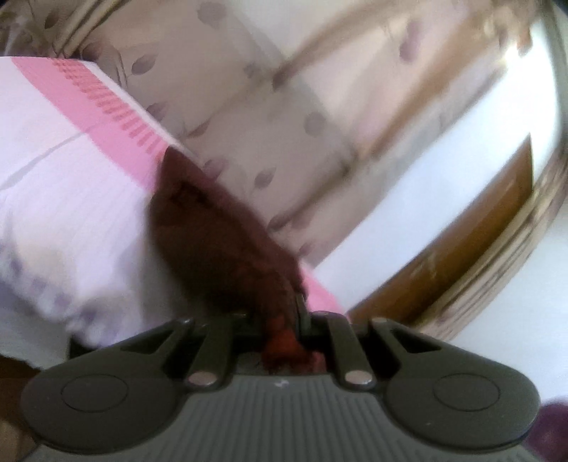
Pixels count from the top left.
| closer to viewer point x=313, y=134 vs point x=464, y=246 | point x=313, y=134 |
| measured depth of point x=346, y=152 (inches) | 33.4 |
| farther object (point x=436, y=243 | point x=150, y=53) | point x=436, y=243 |
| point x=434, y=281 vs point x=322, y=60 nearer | point x=322, y=60 |
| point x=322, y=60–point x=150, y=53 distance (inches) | 18.7 |
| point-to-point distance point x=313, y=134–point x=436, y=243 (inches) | 34.3 |
